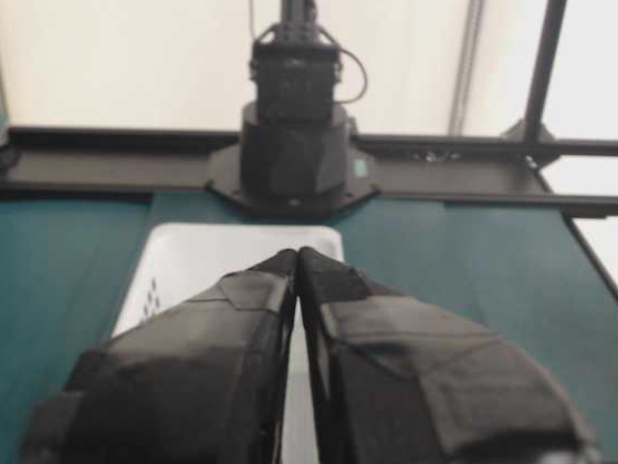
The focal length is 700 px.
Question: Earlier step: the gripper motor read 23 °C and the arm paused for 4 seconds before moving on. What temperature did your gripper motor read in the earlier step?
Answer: The gripper motor read 23 °C.

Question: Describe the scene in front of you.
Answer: A white plastic container sits on a dark teal work surface, partly hidden by two black fingers in the foreground. Behind it, a black robot arm base is mounted by a dark metal frame, with a pale, bright backdrop beyond.

Question: Straight-line distance, the basket located at [197, 271] to point [510, 12]? Answer in mm.
Answer: 918mm or so.

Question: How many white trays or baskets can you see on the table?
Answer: There is one white tray or basket on the table.

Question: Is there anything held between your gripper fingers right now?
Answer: No, your fingers appear closed with their tips together and nothing visible between them.

Question: For this image, is point [354, 179] less than 500mm away from the camera?
Answer: No

